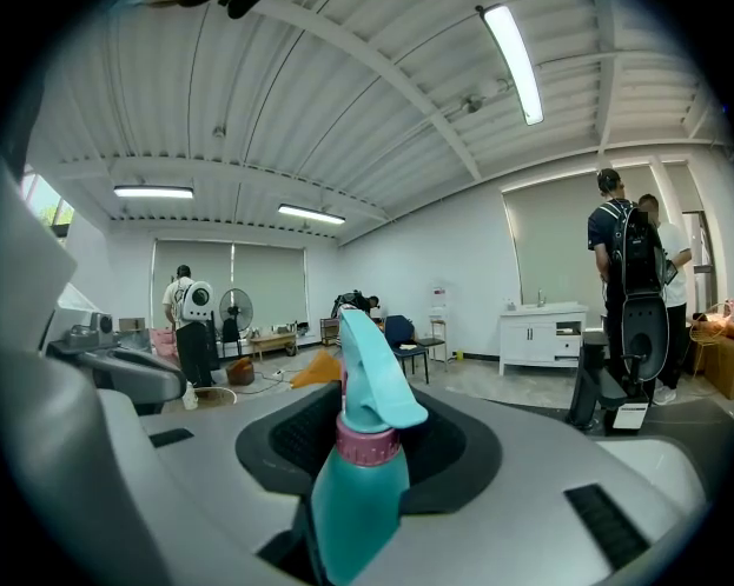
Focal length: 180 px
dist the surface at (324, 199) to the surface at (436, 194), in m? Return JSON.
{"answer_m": 1.91}
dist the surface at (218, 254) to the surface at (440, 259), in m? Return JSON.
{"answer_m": 4.57}
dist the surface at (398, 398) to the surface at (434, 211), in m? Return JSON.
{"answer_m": 3.53}
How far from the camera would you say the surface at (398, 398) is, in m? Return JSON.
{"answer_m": 0.07}
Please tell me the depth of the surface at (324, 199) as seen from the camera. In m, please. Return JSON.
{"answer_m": 2.68}
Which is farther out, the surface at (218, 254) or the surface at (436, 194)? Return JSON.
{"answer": "surface at (218, 254)"}
